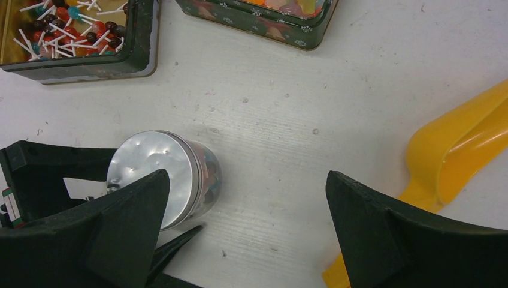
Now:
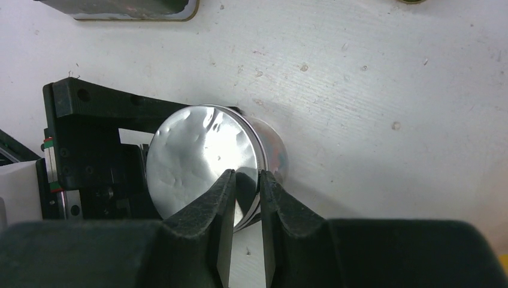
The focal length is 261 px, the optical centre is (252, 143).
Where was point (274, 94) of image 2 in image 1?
[226, 122]
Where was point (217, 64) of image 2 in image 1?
[177, 106]
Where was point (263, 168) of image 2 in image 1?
moved
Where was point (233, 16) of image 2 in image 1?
[186, 69]
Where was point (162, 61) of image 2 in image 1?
[129, 110]
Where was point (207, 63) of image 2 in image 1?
[169, 106]
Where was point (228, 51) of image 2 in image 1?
[185, 95]
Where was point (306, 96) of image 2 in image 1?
[250, 121]
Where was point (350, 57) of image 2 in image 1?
[276, 89]
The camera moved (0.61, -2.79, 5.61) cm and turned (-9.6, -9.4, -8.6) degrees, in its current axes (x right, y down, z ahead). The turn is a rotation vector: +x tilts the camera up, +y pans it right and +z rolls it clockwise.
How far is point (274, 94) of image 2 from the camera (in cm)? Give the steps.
Same point in image 1: (226, 122)
Lens distortion: small
Without the rotation = (226, 122) rotated by (9.6, 9.4, 8.6) degrees = (276, 77)
Shift in y = 77 - 94 = -17 px
Pixels from centre = 77 - 143 = -66 px
Depth = (focal length * move down - pixels from centre * move ahead) / shift = (261 * (-2.79) - (-66) * 5.61) / (-17) = (-728.19 - (-370.26)) / (-17) = -357.93 / (-17) = 21.1 cm
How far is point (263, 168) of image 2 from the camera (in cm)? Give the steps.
Same point in image 1: it moved, so can't triangulate
Depth ≈ 14.9 cm
